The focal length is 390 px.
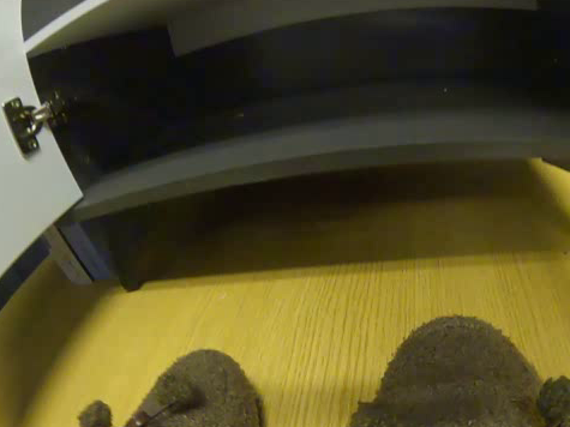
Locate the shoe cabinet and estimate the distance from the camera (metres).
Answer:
[353,114], 0.325 metres

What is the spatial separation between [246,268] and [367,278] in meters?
0.123

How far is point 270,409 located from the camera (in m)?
0.212

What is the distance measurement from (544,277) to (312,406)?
0.204 metres

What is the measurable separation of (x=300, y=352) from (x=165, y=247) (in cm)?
27.0

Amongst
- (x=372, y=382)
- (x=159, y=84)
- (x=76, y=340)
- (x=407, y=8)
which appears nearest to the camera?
(x=372, y=382)

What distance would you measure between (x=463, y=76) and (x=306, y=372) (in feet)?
1.451

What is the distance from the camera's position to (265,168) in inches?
10.26

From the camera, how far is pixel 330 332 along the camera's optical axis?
0.258 meters

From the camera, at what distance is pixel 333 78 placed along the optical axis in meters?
0.506

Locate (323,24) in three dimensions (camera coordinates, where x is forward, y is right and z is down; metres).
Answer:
(0.472, 0.032, -0.298)

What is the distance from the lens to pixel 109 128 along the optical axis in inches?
15.66

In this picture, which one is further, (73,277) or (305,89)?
(305,89)

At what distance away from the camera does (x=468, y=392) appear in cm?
10.3

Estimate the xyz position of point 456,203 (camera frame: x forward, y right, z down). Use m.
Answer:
(0.367, 0.173, -0.017)

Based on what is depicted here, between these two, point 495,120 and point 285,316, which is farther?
point 285,316

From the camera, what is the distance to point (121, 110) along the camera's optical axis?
0.417 m

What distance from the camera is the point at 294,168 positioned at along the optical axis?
256 millimetres
